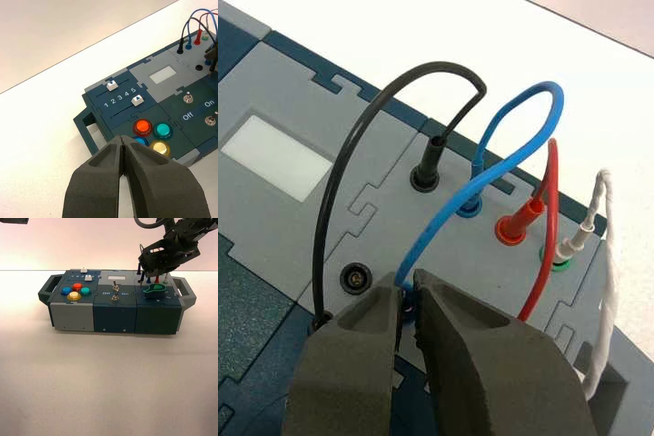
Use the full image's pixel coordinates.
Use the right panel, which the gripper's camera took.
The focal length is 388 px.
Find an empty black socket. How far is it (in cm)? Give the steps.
Pixel: (355, 277)
Opposite edges: (339, 278), (372, 278)
Size in pixels = 372 - 339 = 33 px
Real size ~ 1.3 cm
Distance from the camera = focal length * real size / size in pixels = 388 * 1.3 / 33 = 15.3 cm
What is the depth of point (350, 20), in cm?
31.9
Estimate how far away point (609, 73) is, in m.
0.313
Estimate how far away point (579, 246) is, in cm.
15.2
